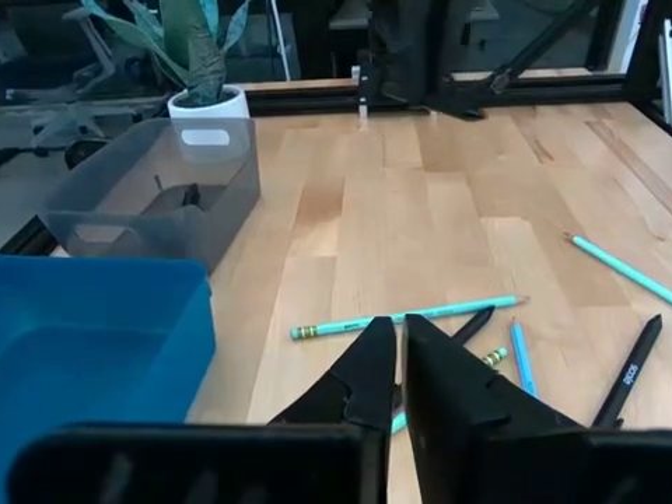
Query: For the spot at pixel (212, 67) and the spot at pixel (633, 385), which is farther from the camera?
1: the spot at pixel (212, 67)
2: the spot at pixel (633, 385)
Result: 1: the spot at pixel (212, 67)
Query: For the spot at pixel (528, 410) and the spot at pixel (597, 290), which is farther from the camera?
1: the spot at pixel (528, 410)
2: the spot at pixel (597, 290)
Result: 2: the spot at pixel (597, 290)
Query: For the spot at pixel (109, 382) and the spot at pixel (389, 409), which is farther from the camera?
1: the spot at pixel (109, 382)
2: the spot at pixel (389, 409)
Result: 1: the spot at pixel (109, 382)
